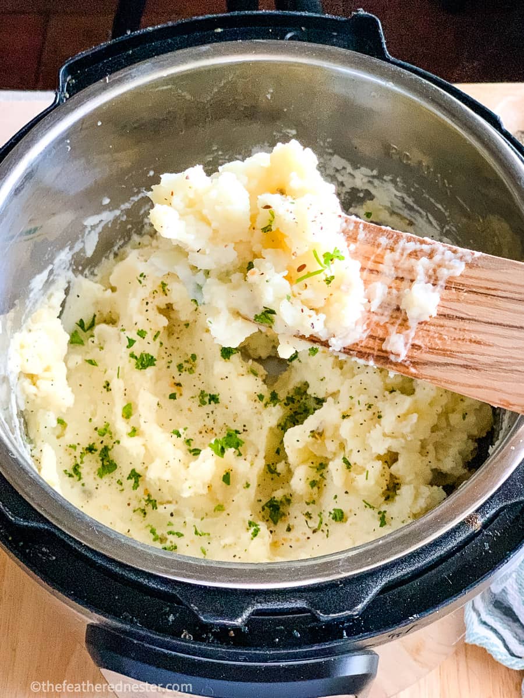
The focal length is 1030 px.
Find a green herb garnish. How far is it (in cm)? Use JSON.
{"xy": [322, 266], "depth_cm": 37.6}
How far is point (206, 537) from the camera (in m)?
0.426
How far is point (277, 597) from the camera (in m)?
0.338
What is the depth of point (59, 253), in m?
0.459
